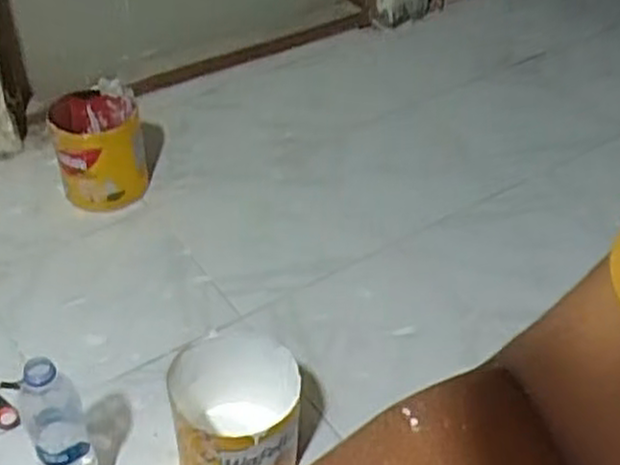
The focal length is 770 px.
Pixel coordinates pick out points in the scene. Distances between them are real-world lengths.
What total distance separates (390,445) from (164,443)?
748 millimetres

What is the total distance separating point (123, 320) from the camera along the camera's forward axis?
1135 millimetres

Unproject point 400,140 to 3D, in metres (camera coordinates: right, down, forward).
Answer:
(0.177, -0.181, 1.540)

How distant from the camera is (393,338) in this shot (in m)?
1.148

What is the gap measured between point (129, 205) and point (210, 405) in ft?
1.621

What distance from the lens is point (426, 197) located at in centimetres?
140.1

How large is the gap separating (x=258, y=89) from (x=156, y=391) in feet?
2.793

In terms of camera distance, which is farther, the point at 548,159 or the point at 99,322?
the point at 548,159

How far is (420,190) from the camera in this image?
55.45 inches

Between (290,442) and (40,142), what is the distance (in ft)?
3.017

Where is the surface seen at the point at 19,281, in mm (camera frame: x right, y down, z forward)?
(-467, 78, 1200)

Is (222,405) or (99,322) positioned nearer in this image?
(222,405)

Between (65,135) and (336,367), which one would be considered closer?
(336,367)

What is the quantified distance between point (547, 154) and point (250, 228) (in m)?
0.639

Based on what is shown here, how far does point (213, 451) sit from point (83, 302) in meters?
0.437

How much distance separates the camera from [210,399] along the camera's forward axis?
986 millimetres

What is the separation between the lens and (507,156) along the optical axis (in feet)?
5.062

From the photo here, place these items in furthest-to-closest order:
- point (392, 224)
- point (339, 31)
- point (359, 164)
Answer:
point (339, 31), point (359, 164), point (392, 224)

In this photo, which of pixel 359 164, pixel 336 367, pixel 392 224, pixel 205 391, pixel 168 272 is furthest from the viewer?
pixel 359 164

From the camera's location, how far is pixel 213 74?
5.585 feet

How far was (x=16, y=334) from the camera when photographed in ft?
3.660

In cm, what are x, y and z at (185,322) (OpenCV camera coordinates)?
(-19.0, 13.6, 114.3)

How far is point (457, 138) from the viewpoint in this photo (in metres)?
1.552
